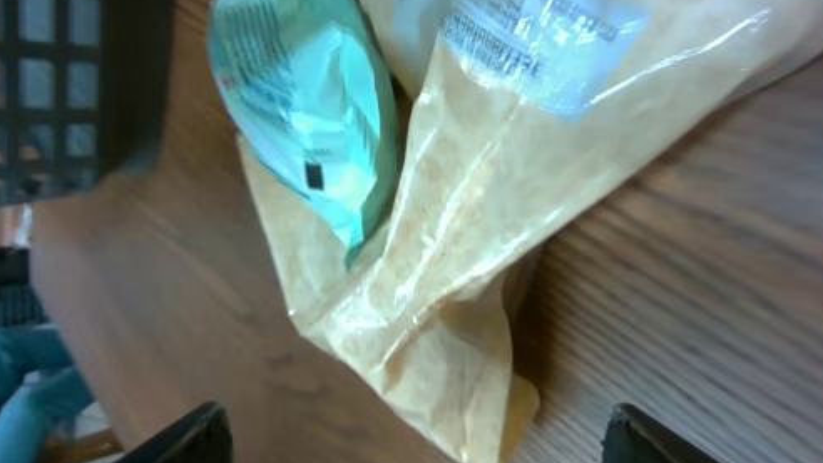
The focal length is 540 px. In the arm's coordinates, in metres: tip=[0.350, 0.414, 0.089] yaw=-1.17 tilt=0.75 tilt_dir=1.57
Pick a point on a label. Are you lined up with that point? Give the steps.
Label: pixel (537, 29)
Where the gripper would land if it went straight down: (620, 312)
Gap right in the image ≈ -0.007 m
Gap up in the image ≈ 0.077 m
Image right, in the arm's axes = (cos(yaw), sin(yaw)) = (cos(-1.17), sin(-1.17)) = (0.390, -0.921)
Image up, in the arm's axes = (-sin(yaw), cos(yaw)) = (0.921, 0.390)
Move = gap right × image right + gap up × image up = -0.007 × (0.390, -0.921) + 0.077 × (0.921, 0.390) = (0.068, 0.036) m
Goal = tip + move = (0.350, 0.414) + (0.068, 0.036) = (0.418, 0.450) m
Distance to move = √(0.068² + 0.036²) = 0.077 m
Lined up (within 0.02 m)? 0.077 ≥ 0.02, so no
